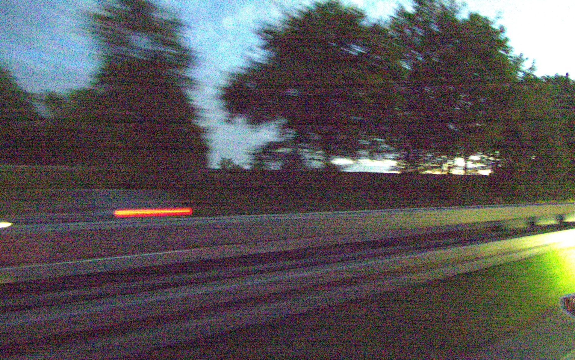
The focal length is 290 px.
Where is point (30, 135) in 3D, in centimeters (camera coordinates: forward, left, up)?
(1724, 1514, 262)

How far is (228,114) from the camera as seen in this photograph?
21.6 m

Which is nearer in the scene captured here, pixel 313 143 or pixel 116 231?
pixel 116 231

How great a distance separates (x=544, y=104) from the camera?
91.0 ft

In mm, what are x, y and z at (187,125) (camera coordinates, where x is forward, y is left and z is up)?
(14511, 5058, 2661)

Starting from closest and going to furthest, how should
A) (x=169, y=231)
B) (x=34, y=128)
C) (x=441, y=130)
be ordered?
(x=169, y=231) → (x=34, y=128) → (x=441, y=130)

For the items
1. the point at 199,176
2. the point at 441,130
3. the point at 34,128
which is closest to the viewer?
the point at 199,176

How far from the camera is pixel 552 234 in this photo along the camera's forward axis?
16.4 feet

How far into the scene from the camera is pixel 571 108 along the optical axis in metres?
36.9

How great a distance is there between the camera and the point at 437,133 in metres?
24.6

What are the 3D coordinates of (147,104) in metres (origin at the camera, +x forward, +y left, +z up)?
(14.11, 6.79, 3.57)

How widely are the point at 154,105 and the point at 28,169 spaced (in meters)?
6.88

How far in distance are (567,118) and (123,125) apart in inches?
1962

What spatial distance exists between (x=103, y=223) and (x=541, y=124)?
40.3m

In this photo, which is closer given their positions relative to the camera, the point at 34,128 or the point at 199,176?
the point at 199,176

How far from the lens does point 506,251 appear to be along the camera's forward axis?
422 cm

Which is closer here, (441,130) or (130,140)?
(130,140)

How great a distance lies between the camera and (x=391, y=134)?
83.1 ft

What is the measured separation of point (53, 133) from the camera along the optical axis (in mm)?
17891

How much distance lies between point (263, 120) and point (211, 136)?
129 inches

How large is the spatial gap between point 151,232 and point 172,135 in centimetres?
892

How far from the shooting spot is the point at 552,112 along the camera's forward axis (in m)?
31.8

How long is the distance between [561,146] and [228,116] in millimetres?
39489
